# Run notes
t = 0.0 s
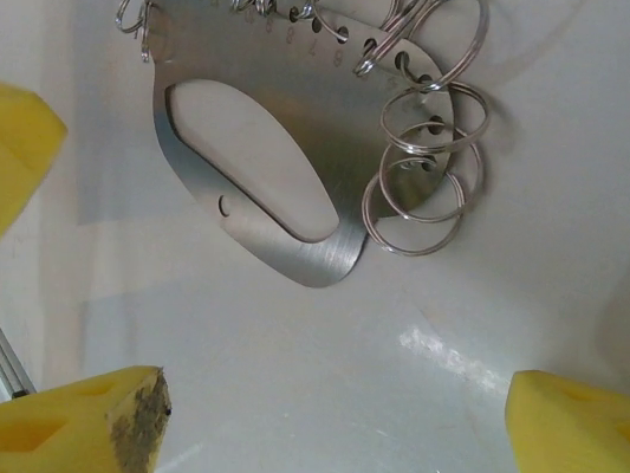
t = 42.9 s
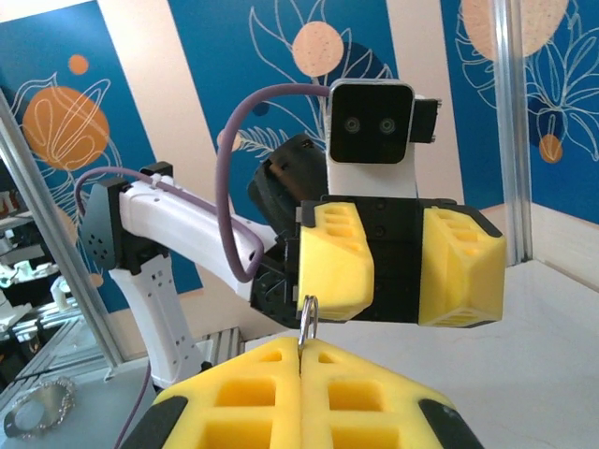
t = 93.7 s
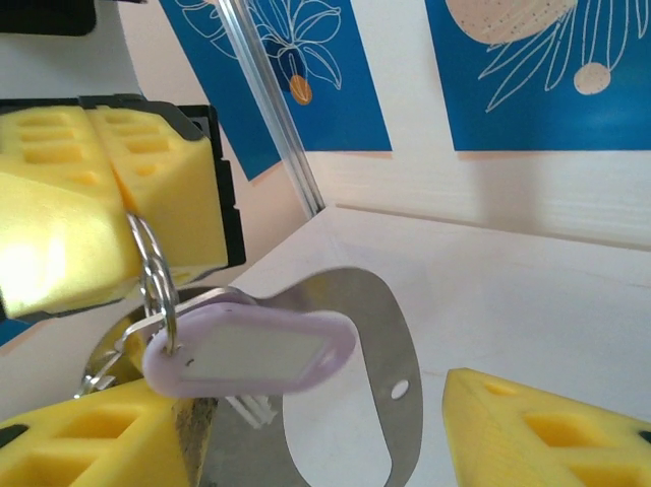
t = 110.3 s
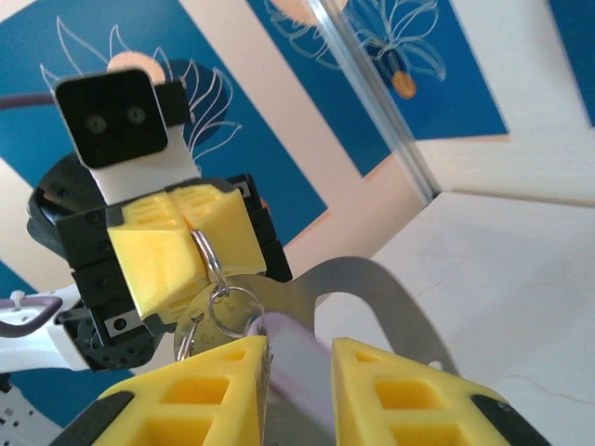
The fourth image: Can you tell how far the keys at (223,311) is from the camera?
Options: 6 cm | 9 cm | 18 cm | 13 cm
13 cm
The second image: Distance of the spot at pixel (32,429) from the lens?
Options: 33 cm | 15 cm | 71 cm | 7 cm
71 cm
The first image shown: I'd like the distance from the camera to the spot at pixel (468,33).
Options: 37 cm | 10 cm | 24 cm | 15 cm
10 cm
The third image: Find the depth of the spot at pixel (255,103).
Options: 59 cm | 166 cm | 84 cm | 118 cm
84 cm
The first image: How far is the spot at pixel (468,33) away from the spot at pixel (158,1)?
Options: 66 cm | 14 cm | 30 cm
14 cm
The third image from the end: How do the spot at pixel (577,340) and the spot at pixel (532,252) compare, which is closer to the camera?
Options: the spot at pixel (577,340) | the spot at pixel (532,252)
the spot at pixel (577,340)
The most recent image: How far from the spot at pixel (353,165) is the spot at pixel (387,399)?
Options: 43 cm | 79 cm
79 cm
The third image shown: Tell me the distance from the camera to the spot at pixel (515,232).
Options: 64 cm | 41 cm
64 cm
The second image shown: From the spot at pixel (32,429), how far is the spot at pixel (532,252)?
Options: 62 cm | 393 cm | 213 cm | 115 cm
115 cm
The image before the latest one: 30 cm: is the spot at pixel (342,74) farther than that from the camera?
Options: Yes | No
Yes
